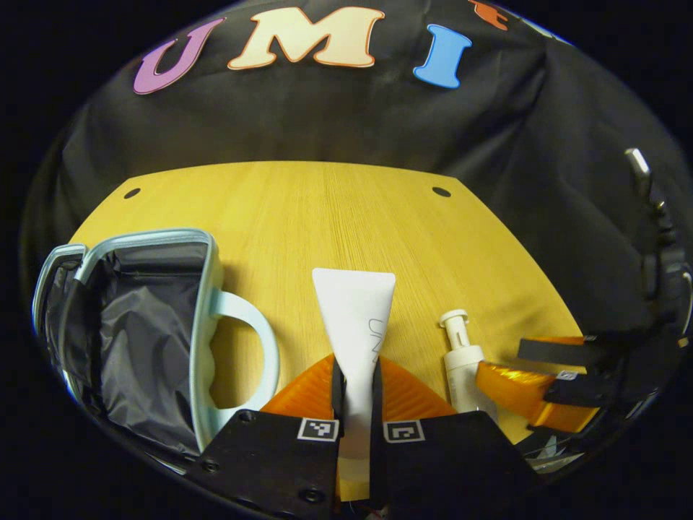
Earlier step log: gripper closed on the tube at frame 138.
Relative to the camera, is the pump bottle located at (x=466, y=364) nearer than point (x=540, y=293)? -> yep
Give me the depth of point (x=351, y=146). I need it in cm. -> 57.8 cm
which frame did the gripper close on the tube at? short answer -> frame 138
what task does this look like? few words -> packing toiletries into a bag
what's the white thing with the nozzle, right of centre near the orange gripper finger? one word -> bottle
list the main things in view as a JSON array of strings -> ["wooden table", "light blue bag with black lining", "white tube", "white bottle", "orange gripper fingers", "colored letters", "black cloth"]
